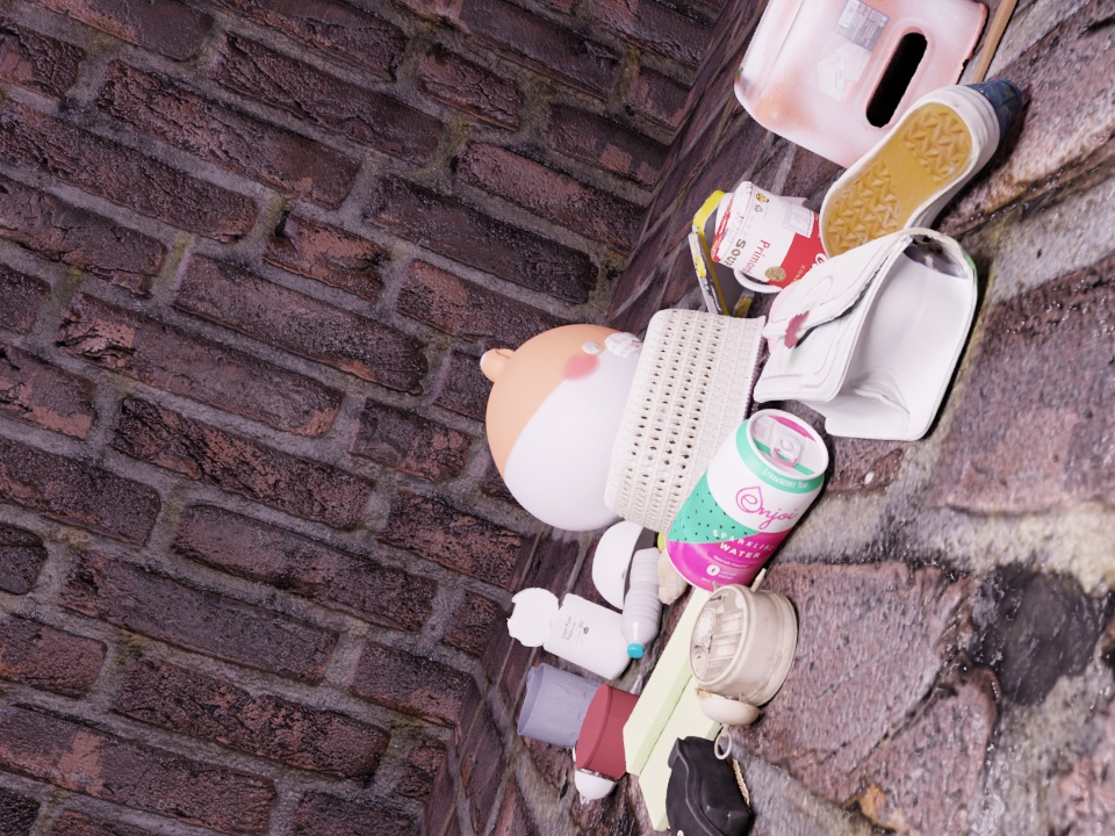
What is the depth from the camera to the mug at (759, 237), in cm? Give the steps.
Opposite edges: (710, 242), (822, 242)
Actual size across the line of sight ≈ 12.4 cm
Size in pixels = 822 - 710 = 112 px
Focal length ≈ 1070 px
Distance = focal length · actual size / size in pixels = 1070 · 12.4 / 112 = 118.5 cm
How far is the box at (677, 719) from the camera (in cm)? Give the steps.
Opposite edges: (700, 589), (655, 830)
Actual size across the line of sight ≈ 21.8 cm
Size in pixels = √((700 - 655)² + (830 - 589)²) = 245 px
Distance = focal length · actual size / size in pixels = 1070 · 21.8 / 245 = 95.2 cm
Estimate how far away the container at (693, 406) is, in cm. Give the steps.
Opposite edges: (717, 314), (653, 530)
Actual size across the line of sight ≈ 23.2 cm
Size in pixels = √((717 - 653)² + (530 - 314)²) = 225 px
Distance = focal length · actual size / size in pixels = 1070 · 23.2 / 225 = 110.3 cm
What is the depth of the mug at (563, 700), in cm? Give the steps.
Opposite edges: (567, 671), (541, 741)
Actual size across the line of sight ≈ 8.7 cm
Size in pixels = √((567 - 541)² + (741 - 671)²) = 75 px
Distance = focal length · actual size / size in pixels = 1070 · 8.7 / 75 = 124.1 cm
